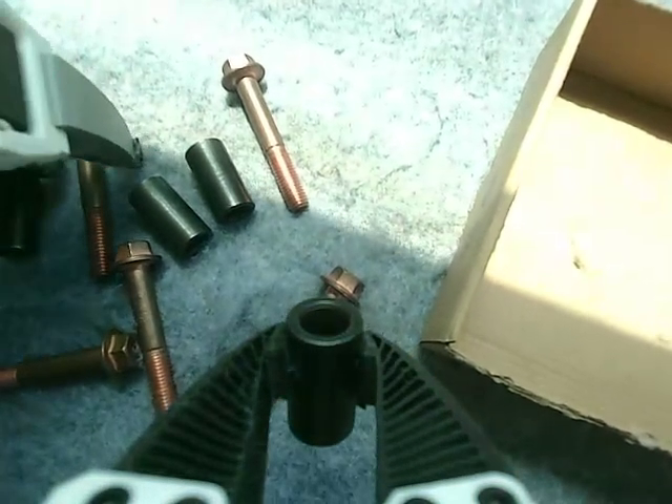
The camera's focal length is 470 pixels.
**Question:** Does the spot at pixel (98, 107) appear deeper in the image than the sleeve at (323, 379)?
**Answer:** Yep

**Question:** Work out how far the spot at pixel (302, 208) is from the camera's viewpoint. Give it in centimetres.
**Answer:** 21cm

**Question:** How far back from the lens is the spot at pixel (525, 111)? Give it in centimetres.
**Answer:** 19cm

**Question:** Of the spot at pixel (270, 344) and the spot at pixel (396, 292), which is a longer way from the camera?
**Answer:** The spot at pixel (396, 292)

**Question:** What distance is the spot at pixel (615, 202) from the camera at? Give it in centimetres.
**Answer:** 21cm

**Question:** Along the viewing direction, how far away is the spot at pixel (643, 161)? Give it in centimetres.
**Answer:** 22cm

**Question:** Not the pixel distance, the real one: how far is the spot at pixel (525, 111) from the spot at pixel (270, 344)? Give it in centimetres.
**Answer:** 14cm

